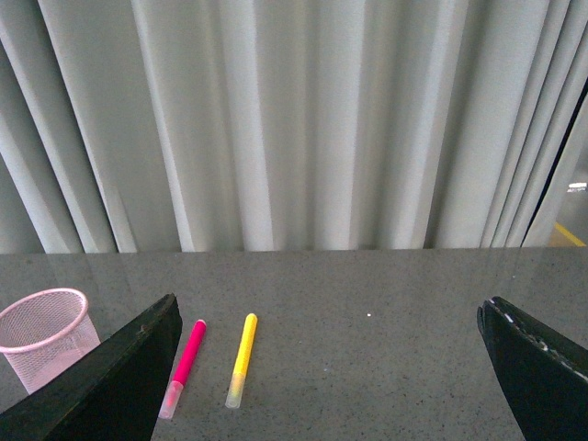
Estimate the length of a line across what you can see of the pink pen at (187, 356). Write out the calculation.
Physical size ≈ 12.7 cm
Edge pixels: (163, 418), (202, 321)
Size in pixels = √((202 − 163)² + (418 − 321)²) = 105 px
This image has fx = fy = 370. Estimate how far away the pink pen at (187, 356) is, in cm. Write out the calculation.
Distance = focal length × physical size / size in pixels = 370 × 12.7 / 105 = 44.8 cm
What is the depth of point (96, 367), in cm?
7.0
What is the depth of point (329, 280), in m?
0.58
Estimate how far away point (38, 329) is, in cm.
40.3
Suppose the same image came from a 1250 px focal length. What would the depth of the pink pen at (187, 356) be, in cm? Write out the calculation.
Distance = focal length × physical size / size in pixels = 1250 × 12.7 / 105 = 151.2 cm
